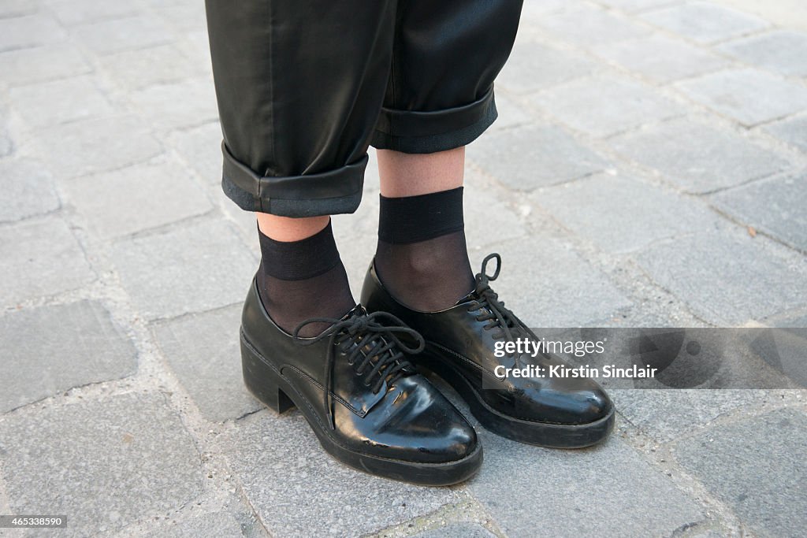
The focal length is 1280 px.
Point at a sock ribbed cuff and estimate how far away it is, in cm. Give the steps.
Location: (421, 217)
Opposite edges: (378, 226), (462, 207)
Size in pixels = √((462 - 378)² + (226 - 207)²) = 86 px
Physical size ≈ 7.8 cm
Distance = focal length · physical size / size in pixels = 1280 · 7.8 / 86 = 116.1 cm
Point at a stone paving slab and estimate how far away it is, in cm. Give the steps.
Location: (623, 211)
Opposite edges: (531, 200), (715, 221)
Size in pixels = √((715 - 531)² + (221 - 200)²) = 185 px
Physical size ≈ 22.0 cm
Distance = focal length · physical size / size in pixels = 1280 · 22.0 / 185 = 152.2 cm
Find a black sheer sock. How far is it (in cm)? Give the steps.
Location: (424, 250)
Opposite edges: (417, 197), (432, 309)
Size in pixels = √((432 - 417)² + (309 - 197)²) = 113 px
Physical size ≈ 10.5 cm
Distance = focal length · physical size / size in pixels = 1280 · 10.5 / 113 = 118.9 cm
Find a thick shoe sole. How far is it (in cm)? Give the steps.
Location: (366, 463)
Opposite edges: (243, 371), (459, 482)
Size in pixels = √((459 - 243)² + (482 - 371)²) = 243 px
Physical size ≈ 21.4 cm
Distance = focal length · physical size / size in pixels = 1280 · 21.4 / 243 = 112.7 cm
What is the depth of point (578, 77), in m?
1.902
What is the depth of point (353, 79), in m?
1.007
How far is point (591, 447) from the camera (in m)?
1.149
